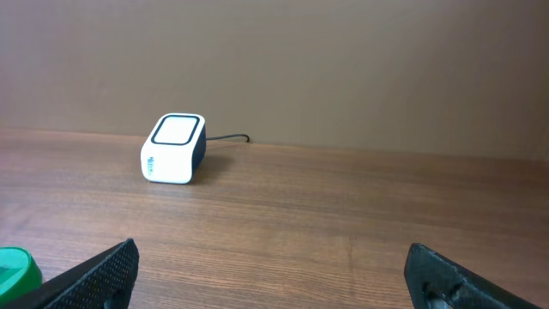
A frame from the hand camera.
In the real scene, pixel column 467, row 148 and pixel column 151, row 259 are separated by 63.9 centimeters, point to point.
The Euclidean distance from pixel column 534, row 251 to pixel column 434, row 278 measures 40.8 centimeters.
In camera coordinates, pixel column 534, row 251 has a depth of 35.2 centimeters.
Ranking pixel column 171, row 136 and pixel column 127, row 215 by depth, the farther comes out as pixel column 171, row 136.
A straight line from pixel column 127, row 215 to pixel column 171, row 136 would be 15.1 centimeters long.
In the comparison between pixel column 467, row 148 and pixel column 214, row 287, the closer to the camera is pixel column 214, row 287.
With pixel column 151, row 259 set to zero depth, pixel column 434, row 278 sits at -24.7 centimeters.
